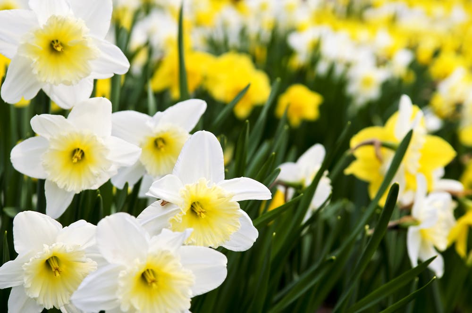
Q1. Estimate how far from the lens the blurred yellow bloom at pixel (236,81) is. (Unit: metres) Return JSON.
A1. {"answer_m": 1.111}

Q2. From where this photo was taken, how far away is the white petal at pixel (245,189)? (Unit: metres) Return JSON.
A2. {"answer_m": 0.506}

Q3. Give me the range from the camera to the yellow flower center at pixel (59,51). (Unit: metres) Return JSON.
A3. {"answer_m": 0.540}

Q4. How far into the scene is the spot at pixel (84,145), counting from the camera? (Unit: metres) Return JSON.
A4. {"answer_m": 0.544}

